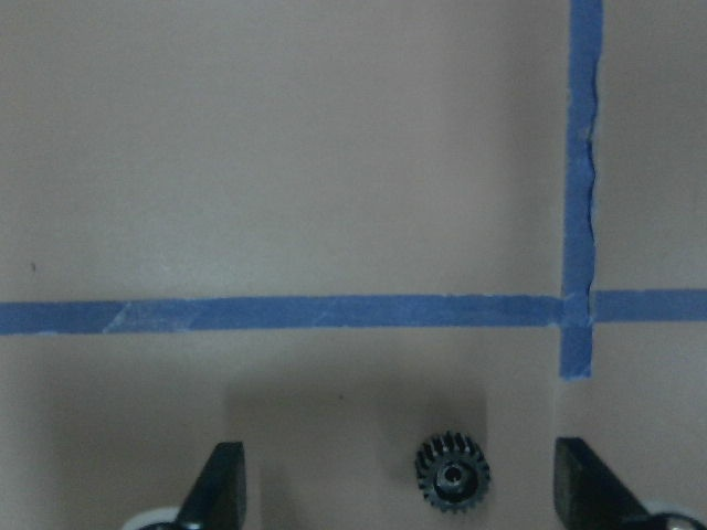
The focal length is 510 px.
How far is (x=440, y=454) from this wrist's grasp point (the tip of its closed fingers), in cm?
1.4

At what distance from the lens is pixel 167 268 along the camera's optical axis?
154mm

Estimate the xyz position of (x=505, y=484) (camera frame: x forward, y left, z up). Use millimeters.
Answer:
(161, -46, -70)

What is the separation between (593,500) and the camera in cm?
12.1

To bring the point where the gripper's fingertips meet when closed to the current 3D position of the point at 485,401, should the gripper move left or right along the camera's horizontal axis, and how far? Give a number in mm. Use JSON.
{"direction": "right", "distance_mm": 28}

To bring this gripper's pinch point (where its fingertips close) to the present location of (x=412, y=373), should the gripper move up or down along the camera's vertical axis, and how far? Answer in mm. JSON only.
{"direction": "up", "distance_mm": 25}

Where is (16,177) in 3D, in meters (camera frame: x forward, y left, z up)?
(0.151, 0.101, 0.026)

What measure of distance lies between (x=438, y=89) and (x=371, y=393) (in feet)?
0.307

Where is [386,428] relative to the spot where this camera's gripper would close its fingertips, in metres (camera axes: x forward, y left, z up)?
(-0.002, 0.003, 0.007)

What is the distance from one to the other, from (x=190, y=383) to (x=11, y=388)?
0.181 feet

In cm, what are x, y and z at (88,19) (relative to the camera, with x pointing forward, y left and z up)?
(14.7, 7.8, 7.1)

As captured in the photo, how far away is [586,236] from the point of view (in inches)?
6.07

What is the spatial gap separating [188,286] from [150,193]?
0.097 feet

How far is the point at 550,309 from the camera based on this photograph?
0.156m

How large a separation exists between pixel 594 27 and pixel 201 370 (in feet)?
0.509

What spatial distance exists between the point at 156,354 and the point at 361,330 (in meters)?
0.063

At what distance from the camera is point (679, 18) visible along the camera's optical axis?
0.487ft

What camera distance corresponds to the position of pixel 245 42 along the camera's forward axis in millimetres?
148

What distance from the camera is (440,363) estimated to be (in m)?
0.157

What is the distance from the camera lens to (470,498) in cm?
15.4

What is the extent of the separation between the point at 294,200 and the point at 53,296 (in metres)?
0.078

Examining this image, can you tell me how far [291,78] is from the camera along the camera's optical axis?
149 millimetres
